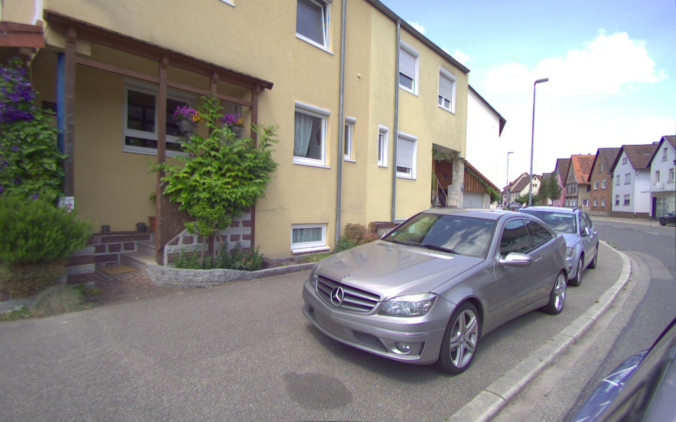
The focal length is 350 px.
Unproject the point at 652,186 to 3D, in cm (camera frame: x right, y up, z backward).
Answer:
(3965, 249, -4350)

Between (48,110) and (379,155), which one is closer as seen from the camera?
(48,110)

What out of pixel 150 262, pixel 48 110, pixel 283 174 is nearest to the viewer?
pixel 48 110

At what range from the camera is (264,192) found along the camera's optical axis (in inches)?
285

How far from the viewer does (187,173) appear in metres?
5.59

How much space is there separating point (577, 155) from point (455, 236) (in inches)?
3209

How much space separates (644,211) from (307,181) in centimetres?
5335

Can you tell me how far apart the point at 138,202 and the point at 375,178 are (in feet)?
19.8

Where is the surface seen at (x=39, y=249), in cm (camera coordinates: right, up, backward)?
(-327, -46, -389)

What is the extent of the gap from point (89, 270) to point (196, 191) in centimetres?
213

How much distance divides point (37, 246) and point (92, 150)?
278 cm

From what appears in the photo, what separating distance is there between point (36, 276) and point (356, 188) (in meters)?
6.91

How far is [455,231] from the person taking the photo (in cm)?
521

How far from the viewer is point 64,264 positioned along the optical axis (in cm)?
424

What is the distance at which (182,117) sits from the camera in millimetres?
5830

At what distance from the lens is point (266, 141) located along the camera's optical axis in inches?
285

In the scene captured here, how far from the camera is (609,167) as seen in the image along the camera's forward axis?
5260 centimetres

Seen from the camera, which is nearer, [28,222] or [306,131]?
[28,222]

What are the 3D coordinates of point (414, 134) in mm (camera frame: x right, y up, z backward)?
(2695, 2332, -11666)

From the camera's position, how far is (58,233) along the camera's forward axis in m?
3.97

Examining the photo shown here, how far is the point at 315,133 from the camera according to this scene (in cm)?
936

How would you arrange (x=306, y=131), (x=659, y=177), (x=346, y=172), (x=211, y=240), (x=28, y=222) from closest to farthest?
(x=28, y=222), (x=211, y=240), (x=306, y=131), (x=346, y=172), (x=659, y=177)
